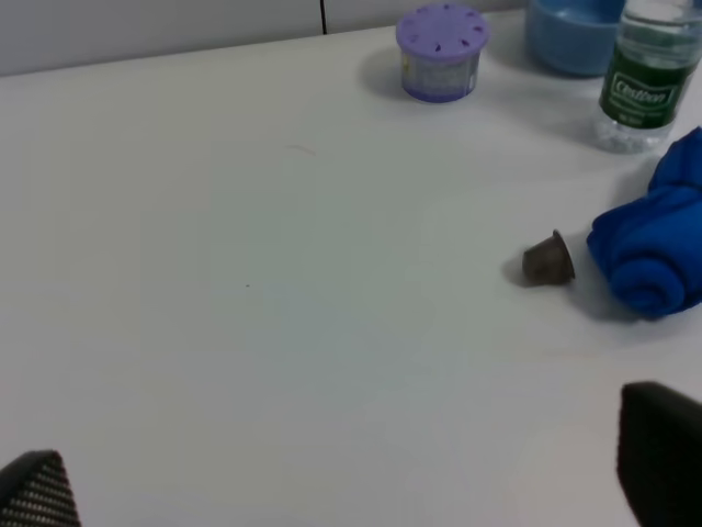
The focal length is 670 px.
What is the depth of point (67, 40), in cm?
61.6
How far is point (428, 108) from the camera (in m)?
0.58
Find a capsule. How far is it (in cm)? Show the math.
Location: (546, 259)
Edges: (522, 272), (568, 253)
Apparent span = √((568 − 522)² + (272 − 253)²) = 50 px
Actual span ≈ 3.2 cm
Distance = focal length × actual span ÷ apparent span = 670 × 3.2 ÷ 50 = 42.9 cm
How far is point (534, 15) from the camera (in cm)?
57.2
